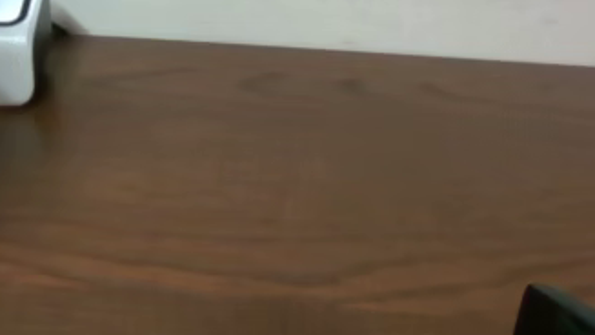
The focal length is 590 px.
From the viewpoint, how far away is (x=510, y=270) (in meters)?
0.371

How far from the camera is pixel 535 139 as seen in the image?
1.662 feet

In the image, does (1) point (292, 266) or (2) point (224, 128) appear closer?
(1) point (292, 266)

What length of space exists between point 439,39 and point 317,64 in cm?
13.0

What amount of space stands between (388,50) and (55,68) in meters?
0.332

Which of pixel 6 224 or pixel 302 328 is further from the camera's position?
pixel 6 224

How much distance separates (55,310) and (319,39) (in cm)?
40.2

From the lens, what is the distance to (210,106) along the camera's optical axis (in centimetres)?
49.2

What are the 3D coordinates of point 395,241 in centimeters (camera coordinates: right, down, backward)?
(5.8, 4.5, -37.9)

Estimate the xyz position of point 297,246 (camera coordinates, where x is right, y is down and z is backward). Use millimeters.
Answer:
(-2, 47, -361)

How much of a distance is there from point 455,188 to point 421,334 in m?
0.143

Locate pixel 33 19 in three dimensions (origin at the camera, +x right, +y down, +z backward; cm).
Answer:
(-21.2, -11.9, -44.3)

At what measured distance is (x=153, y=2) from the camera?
574mm

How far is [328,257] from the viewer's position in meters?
0.358

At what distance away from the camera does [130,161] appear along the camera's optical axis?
0.413 m

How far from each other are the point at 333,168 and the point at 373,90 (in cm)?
13.9

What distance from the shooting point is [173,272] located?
33.0 centimetres

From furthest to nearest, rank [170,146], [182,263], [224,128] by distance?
[224,128], [170,146], [182,263]

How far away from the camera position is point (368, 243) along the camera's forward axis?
0.374 meters

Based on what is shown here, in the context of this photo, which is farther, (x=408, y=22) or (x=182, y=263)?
(x=408, y=22)

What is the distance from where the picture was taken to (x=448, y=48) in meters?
0.622

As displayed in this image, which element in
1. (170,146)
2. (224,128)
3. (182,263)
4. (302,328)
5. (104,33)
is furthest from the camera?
(104,33)

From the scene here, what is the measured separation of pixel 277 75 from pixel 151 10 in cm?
15.0
